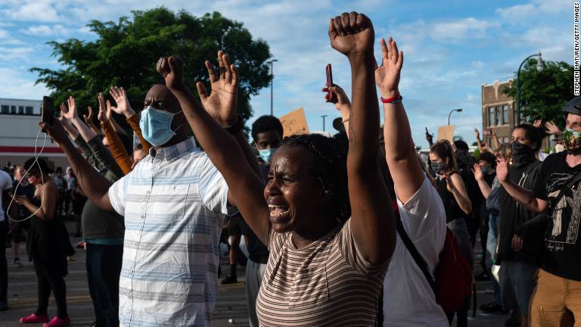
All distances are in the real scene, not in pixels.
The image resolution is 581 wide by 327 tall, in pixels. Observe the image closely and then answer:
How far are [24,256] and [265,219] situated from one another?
1138 cm

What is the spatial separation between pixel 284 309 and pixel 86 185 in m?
1.88

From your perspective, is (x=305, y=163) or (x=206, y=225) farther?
(x=206, y=225)

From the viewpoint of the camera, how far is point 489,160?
8773mm

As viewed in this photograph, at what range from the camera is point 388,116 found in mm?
2375

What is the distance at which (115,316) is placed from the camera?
524 centimetres

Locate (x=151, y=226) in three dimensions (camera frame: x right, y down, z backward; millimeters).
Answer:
(-666, 303, -2867)

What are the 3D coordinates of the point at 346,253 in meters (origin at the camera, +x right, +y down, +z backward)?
(0.18, 0.29, -1.90)

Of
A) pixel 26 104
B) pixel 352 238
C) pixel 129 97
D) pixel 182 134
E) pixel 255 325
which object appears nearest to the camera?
pixel 352 238

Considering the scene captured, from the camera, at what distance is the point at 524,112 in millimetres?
35250

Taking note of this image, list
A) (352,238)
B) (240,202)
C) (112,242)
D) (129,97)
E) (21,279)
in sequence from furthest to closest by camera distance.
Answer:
(129,97) > (21,279) > (112,242) > (240,202) > (352,238)

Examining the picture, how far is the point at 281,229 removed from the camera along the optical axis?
79.1 inches

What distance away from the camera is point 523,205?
14.6 feet

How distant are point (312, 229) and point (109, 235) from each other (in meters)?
3.77

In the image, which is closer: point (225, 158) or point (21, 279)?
point (225, 158)

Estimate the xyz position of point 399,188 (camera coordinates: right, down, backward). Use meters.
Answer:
(0.45, 0.10, -2.47)

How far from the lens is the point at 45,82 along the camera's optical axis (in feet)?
91.5

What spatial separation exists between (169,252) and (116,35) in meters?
28.4

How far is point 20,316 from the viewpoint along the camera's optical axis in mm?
7070

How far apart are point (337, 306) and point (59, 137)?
85.1 inches

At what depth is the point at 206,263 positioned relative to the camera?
2.84m

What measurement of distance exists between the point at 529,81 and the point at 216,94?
114 feet

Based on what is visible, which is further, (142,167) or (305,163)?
(142,167)
